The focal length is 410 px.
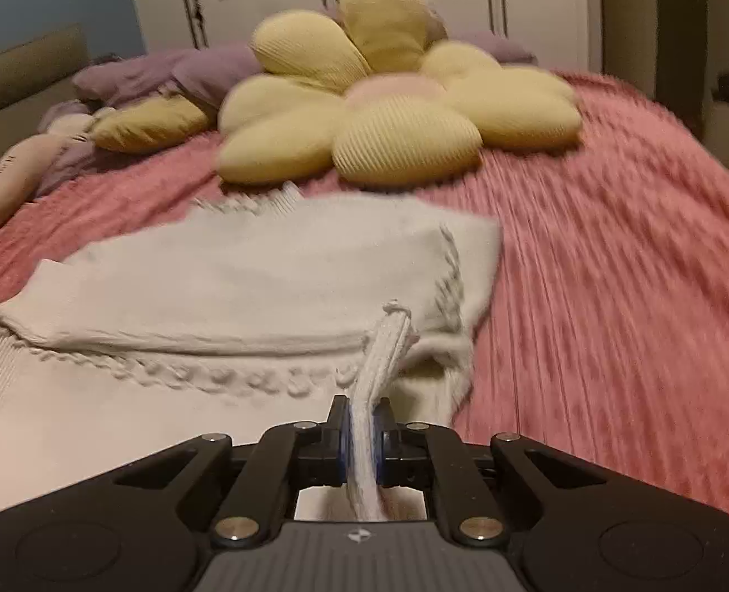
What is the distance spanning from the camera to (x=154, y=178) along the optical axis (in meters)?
0.60

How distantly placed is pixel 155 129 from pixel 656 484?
0.88m

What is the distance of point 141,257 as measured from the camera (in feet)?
1.19

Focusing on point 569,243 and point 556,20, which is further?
point 556,20

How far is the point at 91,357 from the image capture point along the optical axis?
0.824ft

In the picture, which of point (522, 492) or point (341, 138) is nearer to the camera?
point (522, 492)

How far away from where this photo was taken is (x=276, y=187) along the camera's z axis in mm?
449

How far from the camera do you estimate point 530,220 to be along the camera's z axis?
0.30 m

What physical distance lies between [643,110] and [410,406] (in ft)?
2.32

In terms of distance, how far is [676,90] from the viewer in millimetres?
2272

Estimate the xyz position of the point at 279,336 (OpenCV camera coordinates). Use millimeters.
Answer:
(-50, 24, 243)

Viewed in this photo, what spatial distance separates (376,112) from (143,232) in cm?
28.6

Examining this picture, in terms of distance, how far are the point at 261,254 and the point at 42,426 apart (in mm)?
215

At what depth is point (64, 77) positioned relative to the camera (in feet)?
4.28

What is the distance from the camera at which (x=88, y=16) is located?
4.961ft

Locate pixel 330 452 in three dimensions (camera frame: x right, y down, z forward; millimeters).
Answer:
(-8, 36, 90)

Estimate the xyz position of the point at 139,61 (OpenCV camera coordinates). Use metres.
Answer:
(-0.634, -0.671, 0.912)

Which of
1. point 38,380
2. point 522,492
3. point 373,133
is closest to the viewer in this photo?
point 522,492

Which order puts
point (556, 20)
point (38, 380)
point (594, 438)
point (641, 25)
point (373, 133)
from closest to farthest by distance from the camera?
point (594, 438) < point (38, 380) < point (373, 133) < point (556, 20) < point (641, 25)

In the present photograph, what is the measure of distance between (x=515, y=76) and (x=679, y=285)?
0.41 meters

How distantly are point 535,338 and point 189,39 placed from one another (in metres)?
2.55

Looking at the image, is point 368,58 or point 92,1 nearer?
point 368,58

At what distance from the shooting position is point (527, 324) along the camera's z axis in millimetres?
223
